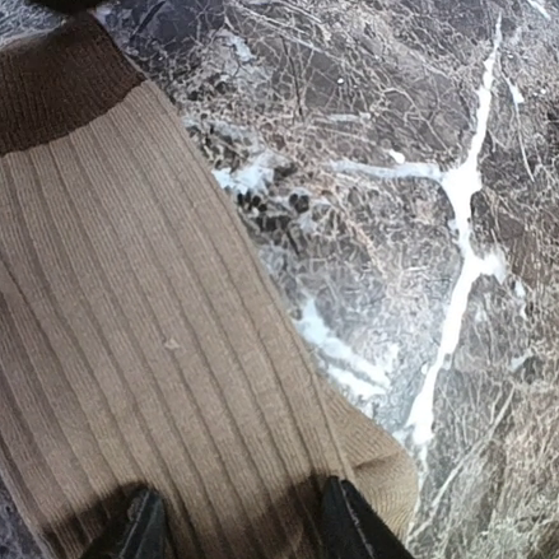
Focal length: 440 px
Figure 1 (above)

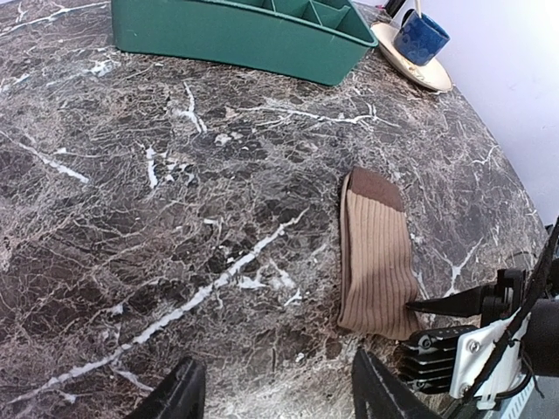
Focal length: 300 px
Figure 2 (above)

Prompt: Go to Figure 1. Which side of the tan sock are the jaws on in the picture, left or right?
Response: right

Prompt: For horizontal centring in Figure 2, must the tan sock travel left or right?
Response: left

